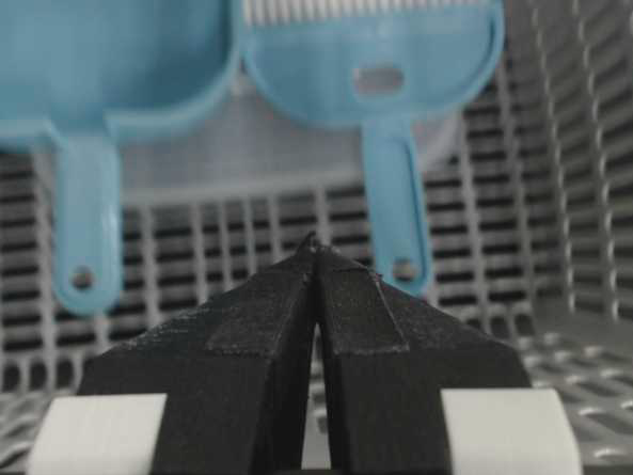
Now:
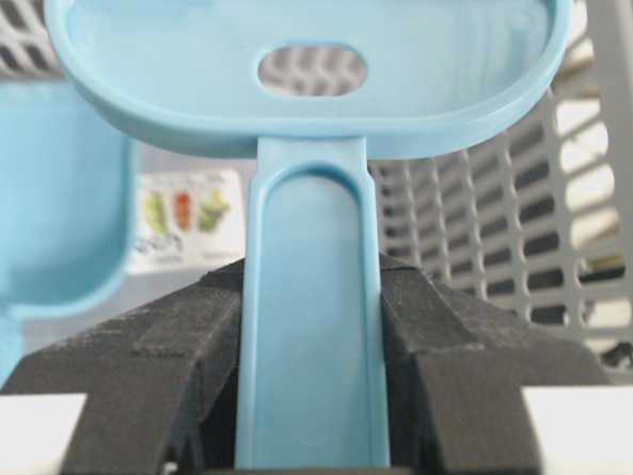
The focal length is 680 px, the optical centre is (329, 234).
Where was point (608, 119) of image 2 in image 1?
out of view
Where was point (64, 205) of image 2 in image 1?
[159, 12]
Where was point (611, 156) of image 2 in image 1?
out of view
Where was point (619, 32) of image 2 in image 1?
out of view
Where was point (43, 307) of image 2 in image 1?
[145, 111]
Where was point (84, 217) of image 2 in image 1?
[182, 24]
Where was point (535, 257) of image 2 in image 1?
out of view
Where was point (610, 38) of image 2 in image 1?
out of view
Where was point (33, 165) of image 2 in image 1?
out of view
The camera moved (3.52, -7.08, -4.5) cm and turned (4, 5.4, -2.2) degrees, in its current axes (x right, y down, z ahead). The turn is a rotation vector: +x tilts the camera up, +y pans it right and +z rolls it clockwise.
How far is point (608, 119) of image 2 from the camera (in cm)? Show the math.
In image 1: out of view, so can't triangulate
Estimated depth ≈ 25.4 cm
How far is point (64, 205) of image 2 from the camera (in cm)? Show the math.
In image 1: (159, 12)
Lens distortion: small
Without the rotation = (159, 12) rotated by (-4, -5.4, 2.2) degrees = (101, 51)
Parallax in y = 51 − 205 = -154 px
Pixels from centre = 51 − 234 = -183 px
Depth = (focal length × move down − pixels from centre × move ahead) ÷ parallax = (680 × (-7.08) − (-183) × (-4.5)) ÷ (-154) = (-4814.4 − 823.5) ÷ (-154) = -5637.9 ÷ (-154) = 36.6 cm
